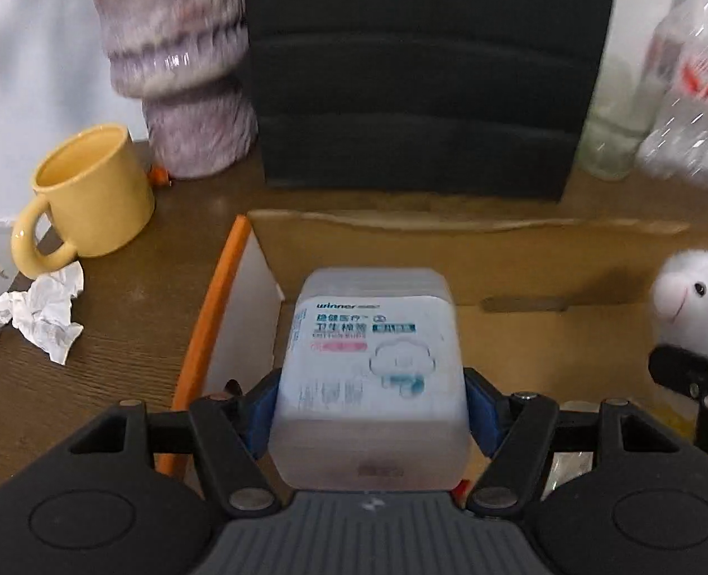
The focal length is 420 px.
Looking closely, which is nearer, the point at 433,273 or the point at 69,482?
the point at 69,482

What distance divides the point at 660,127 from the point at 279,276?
403mm

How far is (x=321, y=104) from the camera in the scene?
0.30 m

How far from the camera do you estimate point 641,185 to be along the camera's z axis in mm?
349

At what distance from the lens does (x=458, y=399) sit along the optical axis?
4.73 inches

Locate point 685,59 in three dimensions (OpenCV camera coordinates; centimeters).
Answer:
(31.0, -21.3, 25.3)

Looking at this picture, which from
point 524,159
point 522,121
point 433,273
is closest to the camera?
point 433,273

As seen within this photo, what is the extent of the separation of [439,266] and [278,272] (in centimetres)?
9.7

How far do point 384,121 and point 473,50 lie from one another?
0.291 feet

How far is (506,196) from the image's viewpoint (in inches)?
13.27

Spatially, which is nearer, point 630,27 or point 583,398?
point 583,398

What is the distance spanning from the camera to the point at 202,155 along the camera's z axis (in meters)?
0.36

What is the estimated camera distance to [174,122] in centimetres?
32.9

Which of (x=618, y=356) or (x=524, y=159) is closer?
(x=618, y=356)

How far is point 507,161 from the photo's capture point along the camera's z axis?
31.3cm

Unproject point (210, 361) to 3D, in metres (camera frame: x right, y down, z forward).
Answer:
(-0.061, 0.031, 0.168)

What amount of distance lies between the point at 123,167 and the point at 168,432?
0.28 metres

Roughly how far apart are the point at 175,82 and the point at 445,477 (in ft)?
1.08

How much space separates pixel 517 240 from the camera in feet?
0.72

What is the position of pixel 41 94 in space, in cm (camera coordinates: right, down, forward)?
(-45.0, -26.7, 41.9)

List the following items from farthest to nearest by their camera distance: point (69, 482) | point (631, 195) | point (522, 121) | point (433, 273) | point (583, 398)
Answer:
1. point (631, 195)
2. point (522, 121)
3. point (583, 398)
4. point (433, 273)
5. point (69, 482)

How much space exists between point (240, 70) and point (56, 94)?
32.3 cm

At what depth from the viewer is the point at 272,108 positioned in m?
0.30
